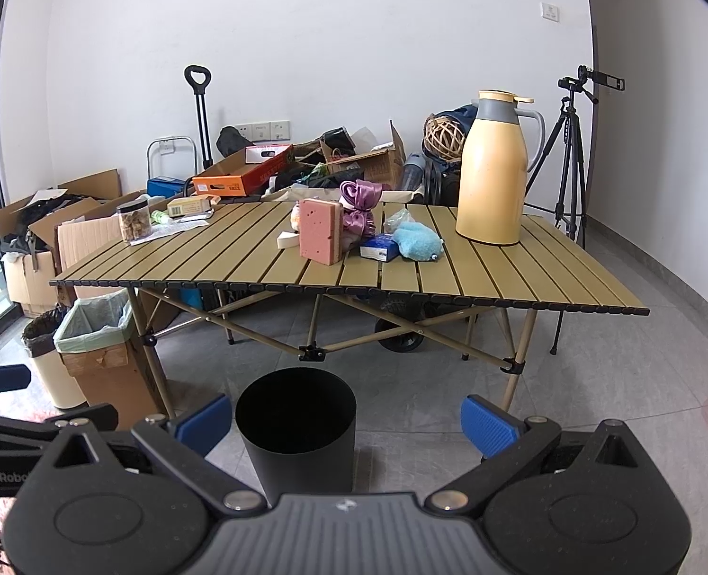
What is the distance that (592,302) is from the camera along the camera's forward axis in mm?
474

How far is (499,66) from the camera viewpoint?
48.59 inches

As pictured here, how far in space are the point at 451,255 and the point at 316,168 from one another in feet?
2.421

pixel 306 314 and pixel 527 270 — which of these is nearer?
pixel 527 270

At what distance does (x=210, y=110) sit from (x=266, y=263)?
50.22 inches

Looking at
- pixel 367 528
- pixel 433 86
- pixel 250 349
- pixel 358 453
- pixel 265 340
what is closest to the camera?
pixel 367 528

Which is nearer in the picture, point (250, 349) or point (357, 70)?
point (250, 349)

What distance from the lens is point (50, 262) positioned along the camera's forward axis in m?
1.149

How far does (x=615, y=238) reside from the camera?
231.8 cm

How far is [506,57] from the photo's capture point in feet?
3.973

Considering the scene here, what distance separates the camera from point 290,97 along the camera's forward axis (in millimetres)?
1393

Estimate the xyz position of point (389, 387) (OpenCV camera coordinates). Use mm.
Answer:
(106, 299, 1027)

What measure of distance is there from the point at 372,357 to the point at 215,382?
20.61 inches

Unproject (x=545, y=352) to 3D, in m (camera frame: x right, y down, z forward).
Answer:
(0.710, 0.230, 1.152)

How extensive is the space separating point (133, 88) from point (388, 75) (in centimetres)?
129.6

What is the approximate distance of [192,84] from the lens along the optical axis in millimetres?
1116

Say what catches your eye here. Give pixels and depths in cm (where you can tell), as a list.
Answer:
- purple bow (359, 209): 62.1 cm
- tall yellow jug (491, 172): 62.6 cm
- tripod (569, 162)
- black round bin (296, 434): 74.9 cm
- pink sponge block (319, 232): 57.0 cm
- slatted folding table (489, 276): 55.3 cm

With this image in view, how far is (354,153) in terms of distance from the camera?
53.76 inches
